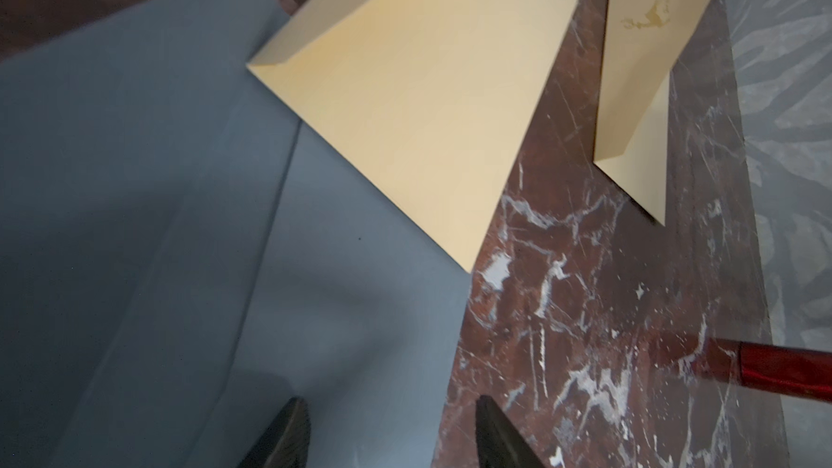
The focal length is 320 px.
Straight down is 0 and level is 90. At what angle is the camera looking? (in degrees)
37°
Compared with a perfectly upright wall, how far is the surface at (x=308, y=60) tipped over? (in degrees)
89°
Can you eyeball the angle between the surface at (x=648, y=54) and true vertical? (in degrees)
22°
